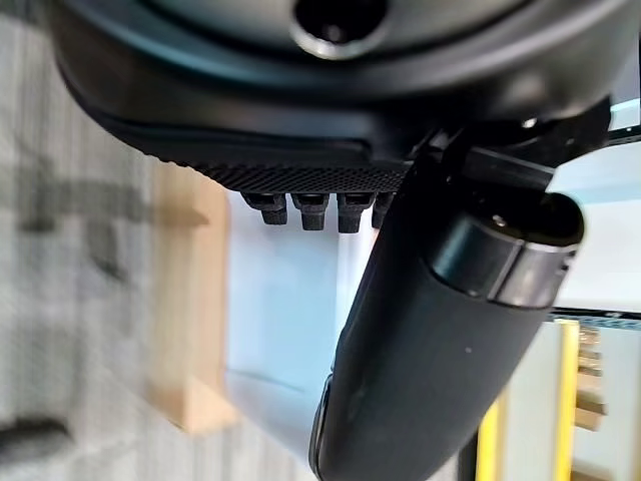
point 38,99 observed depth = 485 millimeters.
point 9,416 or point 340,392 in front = Point 340,392.
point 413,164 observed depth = 62 millimeters.
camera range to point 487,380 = 62 millimeters.
